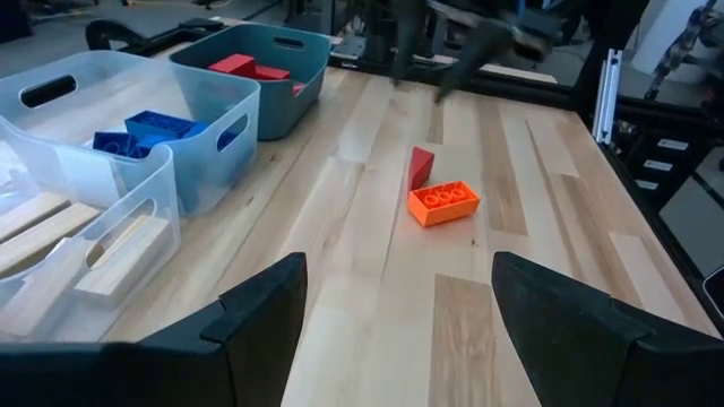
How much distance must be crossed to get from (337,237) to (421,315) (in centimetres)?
10.2

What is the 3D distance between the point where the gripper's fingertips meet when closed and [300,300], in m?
0.03

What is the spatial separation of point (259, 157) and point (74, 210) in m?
0.18

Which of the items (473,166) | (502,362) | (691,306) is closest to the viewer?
(502,362)

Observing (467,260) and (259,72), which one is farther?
(259,72)

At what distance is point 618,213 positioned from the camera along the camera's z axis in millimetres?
415

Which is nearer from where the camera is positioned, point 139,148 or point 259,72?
point 139,148

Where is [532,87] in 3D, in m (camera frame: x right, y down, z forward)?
(0.309, -0.220, 0.673)

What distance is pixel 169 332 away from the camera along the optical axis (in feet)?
0.20

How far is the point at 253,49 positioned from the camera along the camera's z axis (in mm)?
555

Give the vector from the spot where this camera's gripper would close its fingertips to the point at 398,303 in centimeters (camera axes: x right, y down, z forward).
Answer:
(1.6, 5.5, 17.1)

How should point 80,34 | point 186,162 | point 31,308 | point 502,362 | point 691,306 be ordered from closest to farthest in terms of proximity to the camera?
point 31,308
point 502,362
point 186,162
point 691,306
point 80,34

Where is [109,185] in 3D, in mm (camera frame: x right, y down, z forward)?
(-213, -17, 303)

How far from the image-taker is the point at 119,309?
0.25 meters

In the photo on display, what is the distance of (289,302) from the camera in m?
0.09

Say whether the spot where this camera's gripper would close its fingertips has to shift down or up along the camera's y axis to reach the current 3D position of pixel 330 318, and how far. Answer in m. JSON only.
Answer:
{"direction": "down", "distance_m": 0.061}

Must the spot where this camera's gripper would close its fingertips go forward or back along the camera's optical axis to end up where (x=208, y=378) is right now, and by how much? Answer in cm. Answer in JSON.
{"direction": "back", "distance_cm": 5.6}

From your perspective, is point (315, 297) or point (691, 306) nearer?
point (315, 297)

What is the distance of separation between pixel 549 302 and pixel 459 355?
0.636 ft

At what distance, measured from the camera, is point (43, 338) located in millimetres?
217

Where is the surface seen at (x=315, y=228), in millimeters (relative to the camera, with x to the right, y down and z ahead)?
(-46, 20, 334)

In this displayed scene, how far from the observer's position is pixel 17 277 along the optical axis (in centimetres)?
17.1

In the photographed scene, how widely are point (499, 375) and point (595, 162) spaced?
0.39 m

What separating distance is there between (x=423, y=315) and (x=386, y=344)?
0.04m

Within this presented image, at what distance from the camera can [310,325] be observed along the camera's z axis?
257 millimetres

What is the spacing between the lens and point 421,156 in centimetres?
39.5

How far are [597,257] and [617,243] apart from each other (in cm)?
4.0
